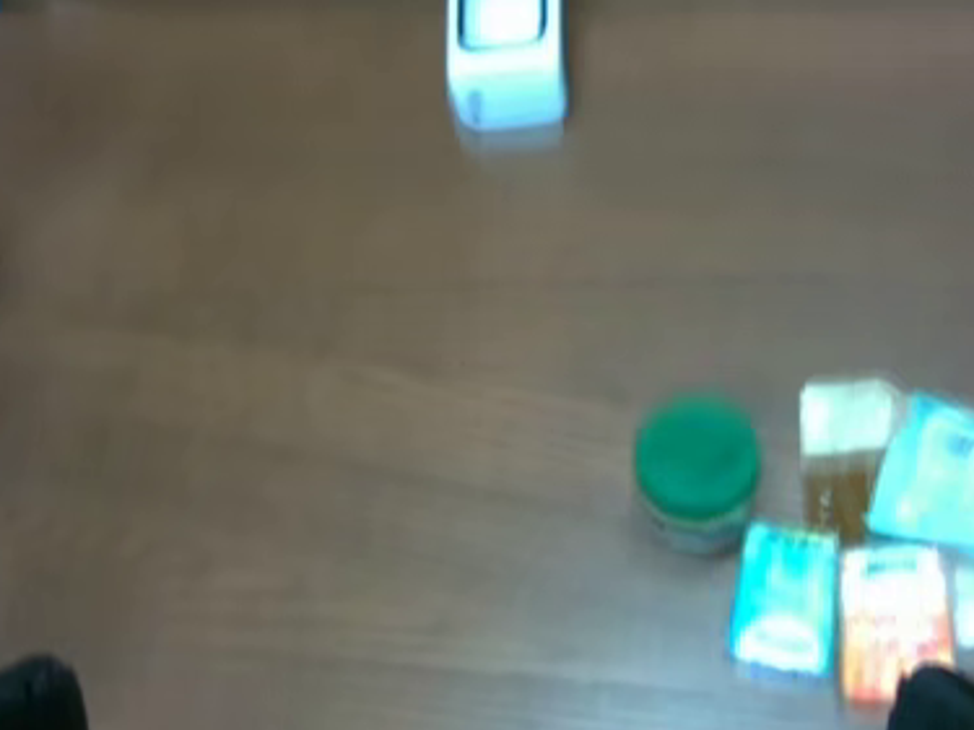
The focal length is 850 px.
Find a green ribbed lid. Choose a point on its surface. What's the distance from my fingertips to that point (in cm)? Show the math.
Where the fingertips would meet: at (491, 703), depth ≈ 9.5 cm
Green ribbed lid: at (694, 445), depth ≈ 44.3 cm
Forward = object depth - fingertip depth = 44.3 - 9.5 = 34.8 cm
Right of the fingertips ≈ 10.6 cm
Down from the fingertips ≈ -0.8 cm
Straight-line distance = √(forward² + right² + down²) = √(34.8² + 10.6² + (-0.8)²) = 36.4 cm
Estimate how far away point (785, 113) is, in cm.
63.0
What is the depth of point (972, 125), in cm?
58.5
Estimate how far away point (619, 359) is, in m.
0.571
